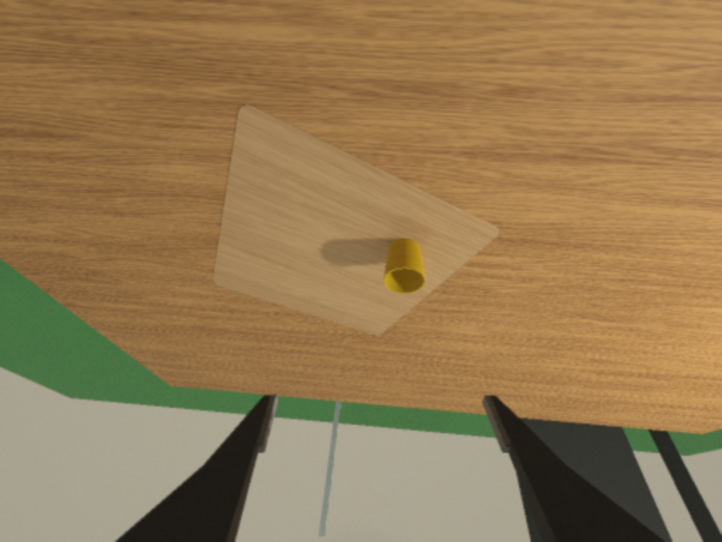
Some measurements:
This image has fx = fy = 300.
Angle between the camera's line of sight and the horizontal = 40 degrees
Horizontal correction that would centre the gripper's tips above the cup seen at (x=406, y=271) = 157 millimetres
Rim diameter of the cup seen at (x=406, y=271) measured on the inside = 46 millimetres
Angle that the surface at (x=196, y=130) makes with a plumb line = 90 degrees
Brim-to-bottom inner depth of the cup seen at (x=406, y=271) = 46 millimetres
